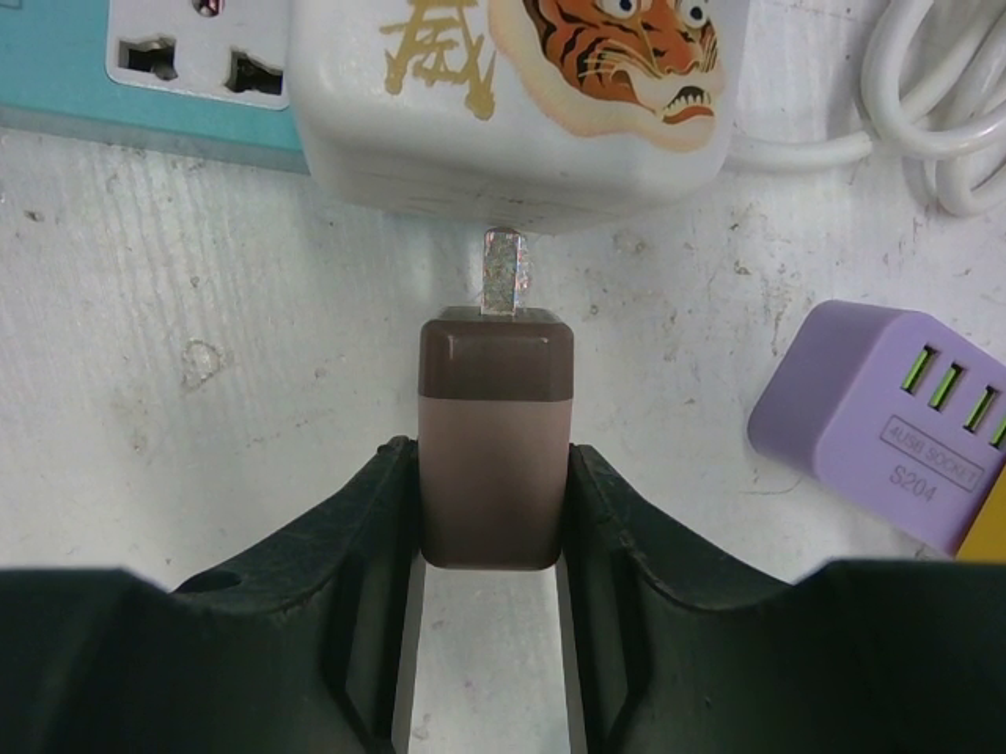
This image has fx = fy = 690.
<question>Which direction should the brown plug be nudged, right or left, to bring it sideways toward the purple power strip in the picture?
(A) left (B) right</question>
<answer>(B) right</answer>
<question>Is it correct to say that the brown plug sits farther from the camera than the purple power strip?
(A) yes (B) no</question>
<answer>(B) no</answer>
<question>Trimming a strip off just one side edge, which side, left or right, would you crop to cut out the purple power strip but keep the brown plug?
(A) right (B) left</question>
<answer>(A) right</answer>
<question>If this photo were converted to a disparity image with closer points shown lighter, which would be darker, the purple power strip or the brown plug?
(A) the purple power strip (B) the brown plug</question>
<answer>(A) the purple power strip</answer>
